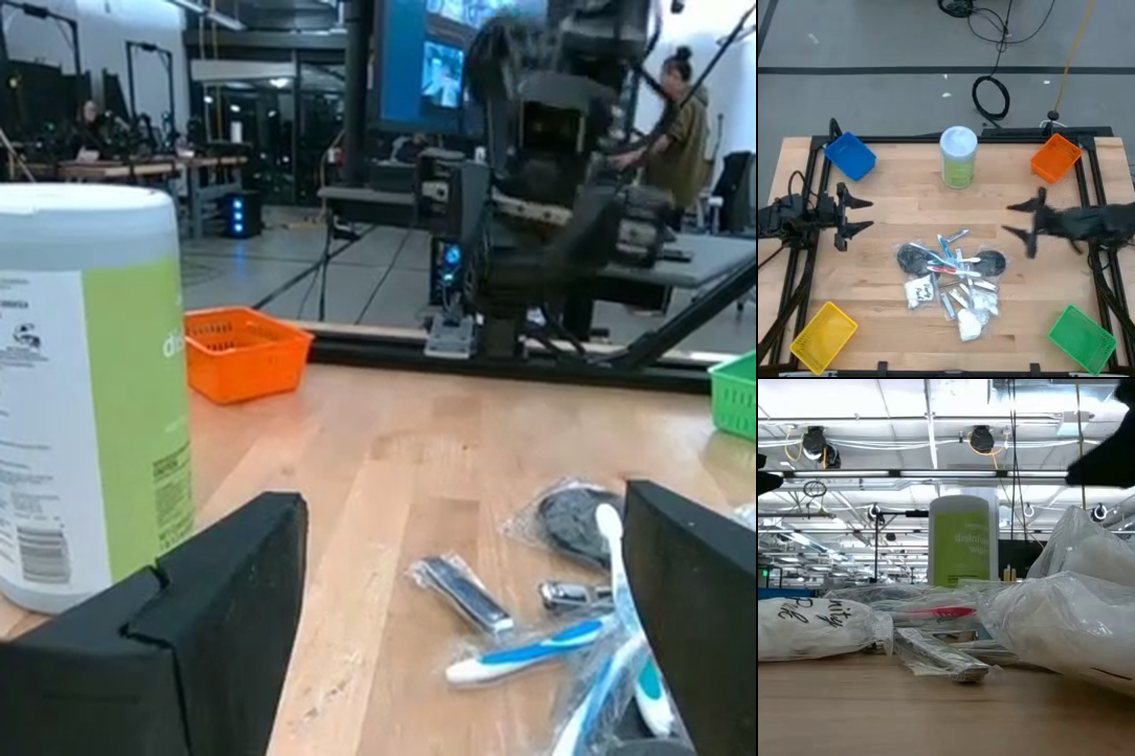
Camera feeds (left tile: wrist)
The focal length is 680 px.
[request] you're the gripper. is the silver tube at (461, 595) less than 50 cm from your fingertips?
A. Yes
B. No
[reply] A
